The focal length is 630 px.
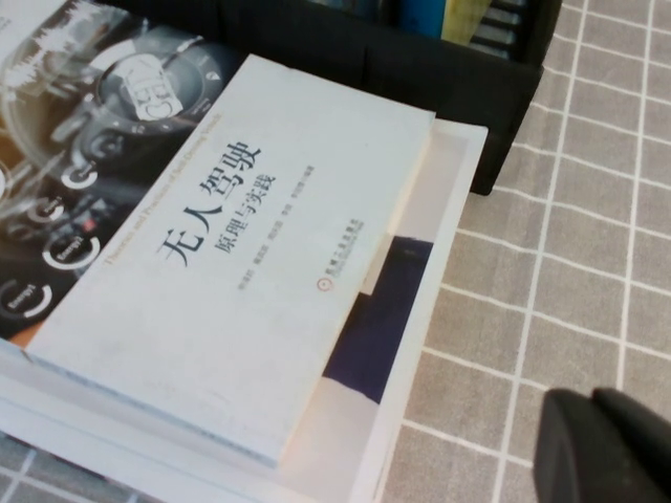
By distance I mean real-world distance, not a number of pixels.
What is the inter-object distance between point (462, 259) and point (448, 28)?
0.432ft

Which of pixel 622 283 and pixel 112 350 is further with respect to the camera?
pixel 622 283

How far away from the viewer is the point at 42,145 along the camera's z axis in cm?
29.7

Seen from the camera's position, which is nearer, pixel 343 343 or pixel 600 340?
pixel 343 343

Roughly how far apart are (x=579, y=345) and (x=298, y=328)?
161 millimetres

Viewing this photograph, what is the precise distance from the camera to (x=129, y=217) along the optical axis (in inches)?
10.97

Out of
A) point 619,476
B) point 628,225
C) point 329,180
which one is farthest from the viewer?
point 628,225

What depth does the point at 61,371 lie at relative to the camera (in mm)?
241

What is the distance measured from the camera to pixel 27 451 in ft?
0.913

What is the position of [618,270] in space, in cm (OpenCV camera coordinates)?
(16.0, 0.3, 36.1)

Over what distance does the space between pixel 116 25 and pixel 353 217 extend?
0.572ft

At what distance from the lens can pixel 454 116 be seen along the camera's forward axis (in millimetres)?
340

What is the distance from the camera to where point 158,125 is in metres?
0.310

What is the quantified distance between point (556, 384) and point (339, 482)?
0.139m

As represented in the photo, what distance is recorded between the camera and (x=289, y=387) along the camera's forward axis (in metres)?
0.244

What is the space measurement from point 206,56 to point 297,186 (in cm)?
9.8

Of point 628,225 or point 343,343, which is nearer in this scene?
point 343,343

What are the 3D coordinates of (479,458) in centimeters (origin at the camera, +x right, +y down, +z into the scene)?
(6.7, 9.0, 29.5)

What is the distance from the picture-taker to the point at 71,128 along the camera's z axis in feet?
0.998

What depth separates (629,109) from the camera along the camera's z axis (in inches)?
17.15

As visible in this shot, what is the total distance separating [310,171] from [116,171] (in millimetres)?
89

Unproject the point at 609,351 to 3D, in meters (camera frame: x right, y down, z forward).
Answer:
(0.143, 0.045, 0.333)

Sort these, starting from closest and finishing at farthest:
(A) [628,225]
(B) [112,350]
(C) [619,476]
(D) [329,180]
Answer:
1. (C) [619,476]
2. (B) [112,350]
3. (D) [329,180]
4. (A) [628,225]
